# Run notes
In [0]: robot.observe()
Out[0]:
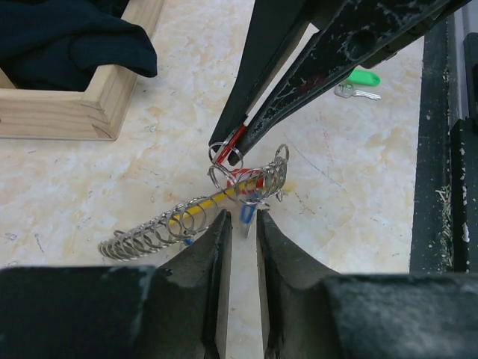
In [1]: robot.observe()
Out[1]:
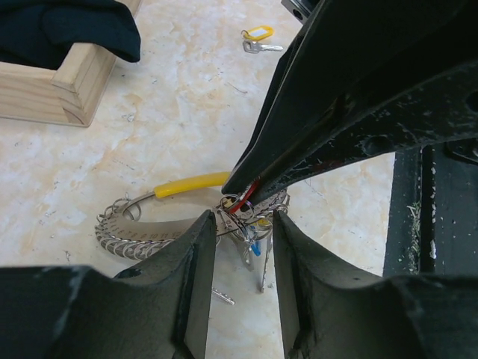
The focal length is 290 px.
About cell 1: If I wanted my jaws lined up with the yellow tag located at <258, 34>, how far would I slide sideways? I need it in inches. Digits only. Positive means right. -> 0.6
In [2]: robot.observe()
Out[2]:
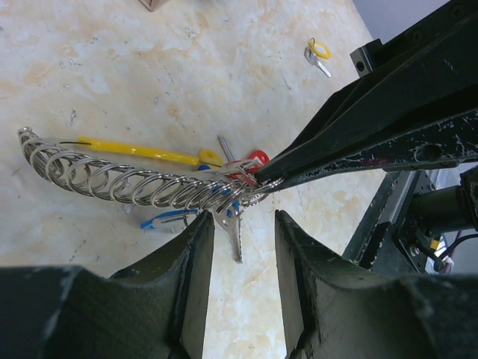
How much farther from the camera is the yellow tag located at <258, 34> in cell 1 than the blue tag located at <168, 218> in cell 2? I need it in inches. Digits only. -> 7.7
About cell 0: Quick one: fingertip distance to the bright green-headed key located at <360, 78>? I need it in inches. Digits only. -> 11.1
